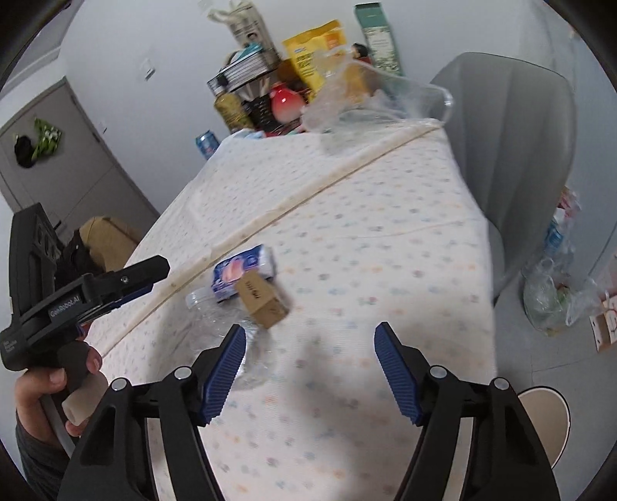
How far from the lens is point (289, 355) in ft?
0.62

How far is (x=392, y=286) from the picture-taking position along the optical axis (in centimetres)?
19.6

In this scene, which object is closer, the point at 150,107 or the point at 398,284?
the point at 398,284

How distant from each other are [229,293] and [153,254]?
0.31m

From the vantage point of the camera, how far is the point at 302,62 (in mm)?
515

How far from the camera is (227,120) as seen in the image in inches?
26.92

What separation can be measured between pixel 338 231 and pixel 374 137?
225 mm

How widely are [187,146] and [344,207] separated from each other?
4.057 feet

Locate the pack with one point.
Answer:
[241, 271]

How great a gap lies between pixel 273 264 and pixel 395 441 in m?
0.21

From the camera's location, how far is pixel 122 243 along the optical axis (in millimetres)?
572

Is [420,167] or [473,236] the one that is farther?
[420,167]

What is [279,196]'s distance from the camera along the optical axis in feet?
1.07

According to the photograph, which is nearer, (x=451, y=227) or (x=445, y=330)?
(x=445, y=330)

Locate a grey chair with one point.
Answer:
[513, 135]

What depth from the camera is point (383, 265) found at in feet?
0.70

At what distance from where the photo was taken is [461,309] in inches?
6.19

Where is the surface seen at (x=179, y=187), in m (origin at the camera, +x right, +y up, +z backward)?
(-0.879, 0.524, -1.385)

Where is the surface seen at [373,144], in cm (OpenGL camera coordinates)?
(10.3, 19.0, -33.3)
